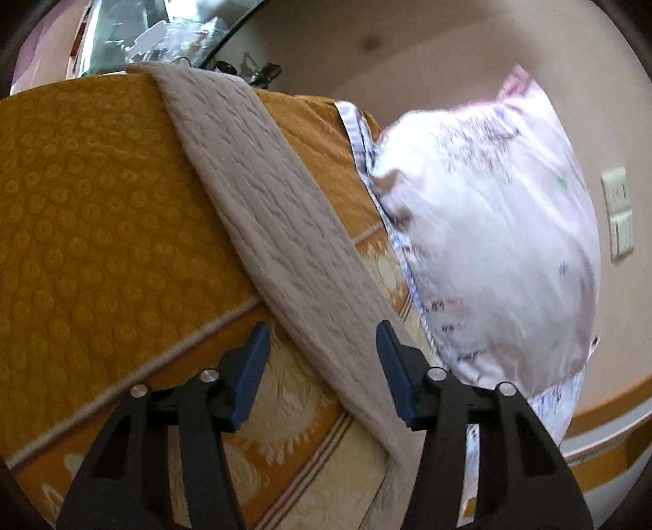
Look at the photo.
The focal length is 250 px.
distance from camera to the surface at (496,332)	26.4 cm.
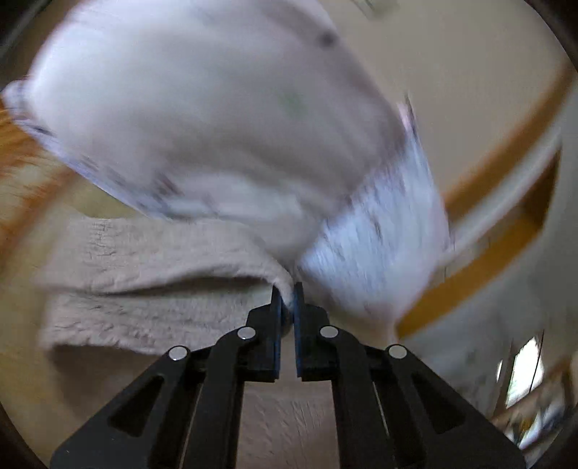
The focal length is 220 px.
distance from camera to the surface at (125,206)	20.4 cm.
